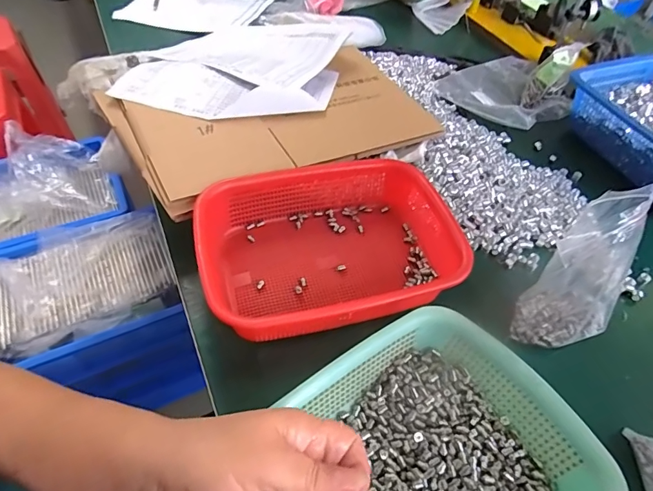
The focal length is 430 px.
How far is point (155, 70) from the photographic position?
2.162 feet

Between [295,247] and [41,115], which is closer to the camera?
[295,247]

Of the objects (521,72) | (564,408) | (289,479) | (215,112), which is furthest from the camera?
(521,72)

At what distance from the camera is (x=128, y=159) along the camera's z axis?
0.581 meters

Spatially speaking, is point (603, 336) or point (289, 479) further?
point (603, 336)

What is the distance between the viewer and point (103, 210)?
1002 millimetres

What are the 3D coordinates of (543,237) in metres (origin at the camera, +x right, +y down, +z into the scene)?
(0.295, -0.011, 0.587)

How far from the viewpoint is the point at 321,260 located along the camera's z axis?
0.532 metres

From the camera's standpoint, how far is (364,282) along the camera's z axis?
1.690 ft

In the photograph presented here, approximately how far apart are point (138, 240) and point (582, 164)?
0.864 metres

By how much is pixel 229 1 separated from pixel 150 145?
2.099ft

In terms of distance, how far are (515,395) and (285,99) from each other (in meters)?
0.483

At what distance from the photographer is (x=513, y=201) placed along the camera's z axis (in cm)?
61.6

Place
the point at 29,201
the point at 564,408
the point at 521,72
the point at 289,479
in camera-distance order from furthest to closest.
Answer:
1. the point at 29,201
2. the point at 521,72
3. the point at 564,408
4. the point at 289,479

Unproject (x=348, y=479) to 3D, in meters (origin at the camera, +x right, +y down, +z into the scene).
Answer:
(0.013, 0.133, 0.245)

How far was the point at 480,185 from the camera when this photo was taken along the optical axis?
62.6cm

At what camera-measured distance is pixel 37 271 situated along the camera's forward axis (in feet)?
2.973

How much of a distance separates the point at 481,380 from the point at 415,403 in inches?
2.67

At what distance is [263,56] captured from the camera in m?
0.730

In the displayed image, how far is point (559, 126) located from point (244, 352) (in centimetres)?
69.7

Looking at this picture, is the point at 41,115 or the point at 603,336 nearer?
the point at 603,336

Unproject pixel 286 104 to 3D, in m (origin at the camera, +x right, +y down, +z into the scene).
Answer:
(-0.059, -0.205, 0.629)

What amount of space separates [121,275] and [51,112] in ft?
3.976
